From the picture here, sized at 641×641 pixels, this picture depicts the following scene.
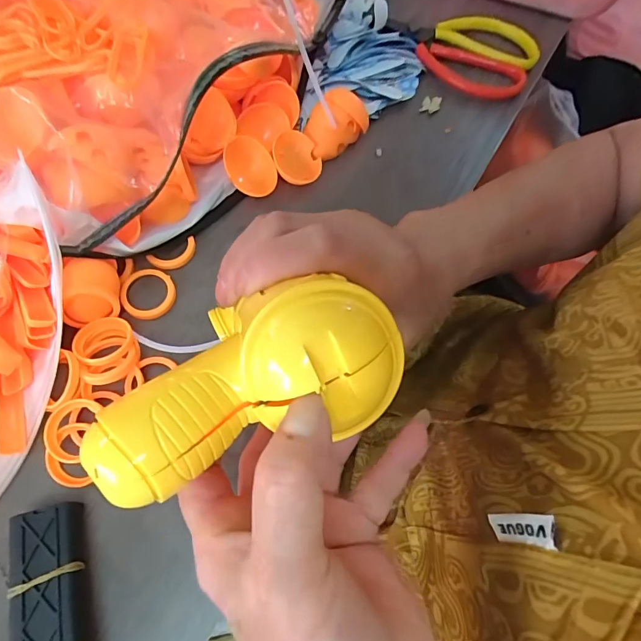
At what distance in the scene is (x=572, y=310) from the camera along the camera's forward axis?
0.709 ft

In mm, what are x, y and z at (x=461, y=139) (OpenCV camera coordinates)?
(109, -141, 340)

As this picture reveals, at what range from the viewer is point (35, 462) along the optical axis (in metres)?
0.217

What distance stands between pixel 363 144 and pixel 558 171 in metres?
0.134

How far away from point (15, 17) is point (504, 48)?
37.3 centimetres

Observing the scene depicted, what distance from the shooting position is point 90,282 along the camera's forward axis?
22.9 centimetres

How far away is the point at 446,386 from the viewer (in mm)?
284

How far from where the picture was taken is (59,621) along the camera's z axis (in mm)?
174

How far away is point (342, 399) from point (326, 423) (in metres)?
0.013

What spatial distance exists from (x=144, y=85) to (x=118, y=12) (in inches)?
2.12

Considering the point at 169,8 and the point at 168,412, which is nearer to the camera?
the point at 168,412

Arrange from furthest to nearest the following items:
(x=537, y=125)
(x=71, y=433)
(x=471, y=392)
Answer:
(x=537, y=125)
(x=471, y=392)
(x=71, y=433)

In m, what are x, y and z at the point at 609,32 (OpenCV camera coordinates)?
(0.388, -0.386, 0.609)

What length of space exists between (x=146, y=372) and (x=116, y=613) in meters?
0.127

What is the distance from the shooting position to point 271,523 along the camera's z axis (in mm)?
106

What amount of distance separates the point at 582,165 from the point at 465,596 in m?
0.254

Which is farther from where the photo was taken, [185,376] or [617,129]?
[617,129]

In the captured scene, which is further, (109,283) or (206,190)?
(206,190)

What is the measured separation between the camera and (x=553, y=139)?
540 millimetres

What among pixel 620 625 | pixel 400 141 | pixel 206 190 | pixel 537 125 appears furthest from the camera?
pixel 537 125

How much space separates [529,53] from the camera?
1.232 feet

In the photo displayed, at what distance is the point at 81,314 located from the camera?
0.780 feet

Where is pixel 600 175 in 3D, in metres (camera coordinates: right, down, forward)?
(0.169, -0.087, 0.269)
